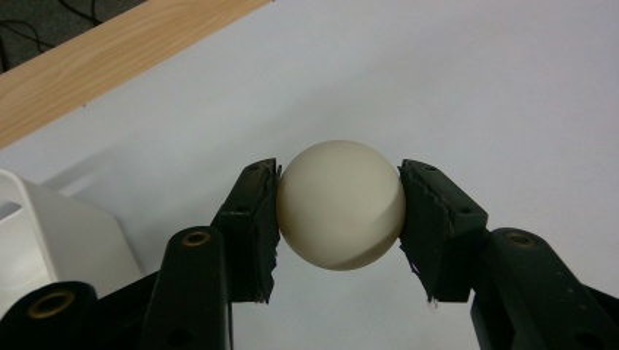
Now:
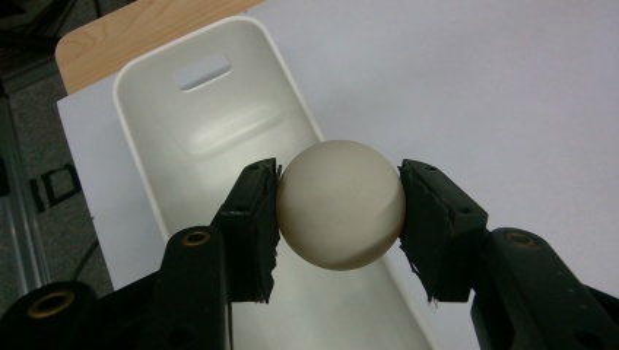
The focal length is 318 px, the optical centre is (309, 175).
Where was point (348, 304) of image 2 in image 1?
out of view
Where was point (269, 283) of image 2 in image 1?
on the gripper
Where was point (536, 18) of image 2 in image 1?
[388, 97]
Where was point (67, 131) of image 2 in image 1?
out of view
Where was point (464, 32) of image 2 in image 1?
[317, 117]
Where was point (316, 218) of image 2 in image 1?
moved
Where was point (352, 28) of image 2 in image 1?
[200, 119]
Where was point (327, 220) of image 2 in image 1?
moved
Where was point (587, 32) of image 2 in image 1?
[436, 111]
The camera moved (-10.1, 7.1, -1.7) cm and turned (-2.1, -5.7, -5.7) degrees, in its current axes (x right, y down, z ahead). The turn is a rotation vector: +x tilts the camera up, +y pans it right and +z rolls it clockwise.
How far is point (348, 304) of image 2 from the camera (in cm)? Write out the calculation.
Match in image 1: out of view, so can't triangulate
Depth ≈ 23.1 cm
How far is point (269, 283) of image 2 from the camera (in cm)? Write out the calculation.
Match in image 1: it moves with the camera, so can't triangulate
Depth ≈ 8.6 cm
